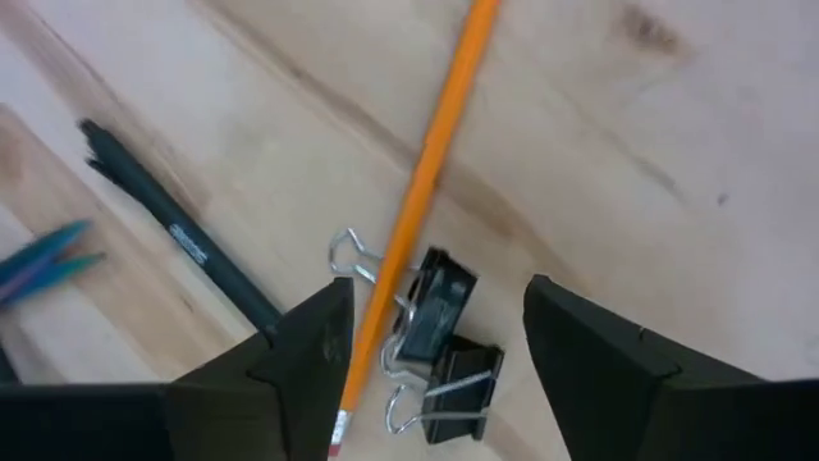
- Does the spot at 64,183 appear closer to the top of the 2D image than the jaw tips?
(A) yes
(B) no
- (A)
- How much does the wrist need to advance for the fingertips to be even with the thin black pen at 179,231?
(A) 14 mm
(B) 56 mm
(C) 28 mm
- (B)
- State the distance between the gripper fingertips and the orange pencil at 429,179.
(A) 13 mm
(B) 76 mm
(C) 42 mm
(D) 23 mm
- (C)
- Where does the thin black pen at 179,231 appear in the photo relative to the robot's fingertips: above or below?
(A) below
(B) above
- (B)
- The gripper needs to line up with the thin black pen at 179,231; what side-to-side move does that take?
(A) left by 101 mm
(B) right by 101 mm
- (A)
